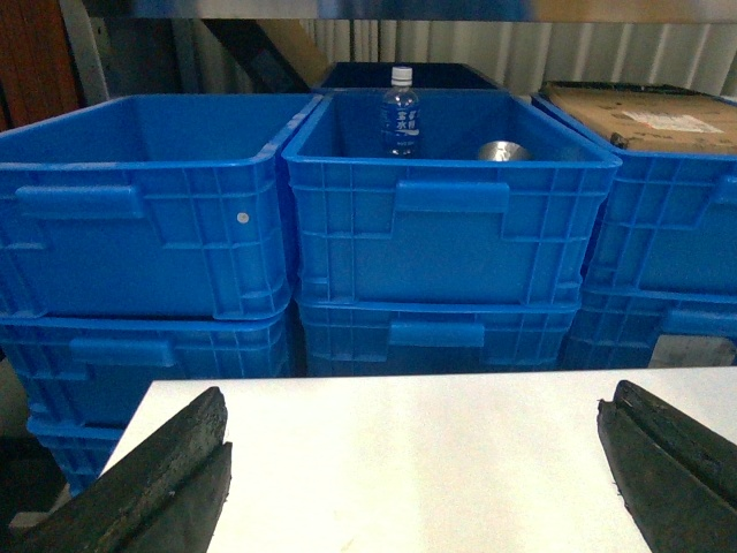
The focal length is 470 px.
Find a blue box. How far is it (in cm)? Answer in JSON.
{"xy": [85, 371], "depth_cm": 49.8}
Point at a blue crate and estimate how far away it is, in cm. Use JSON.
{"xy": [443, 227], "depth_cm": 45.1}
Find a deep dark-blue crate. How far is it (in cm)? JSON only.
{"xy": [617, 327], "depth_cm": 55.6}
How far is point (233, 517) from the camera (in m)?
0.345
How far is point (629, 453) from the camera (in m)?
0.095
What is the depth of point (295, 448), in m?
0.400
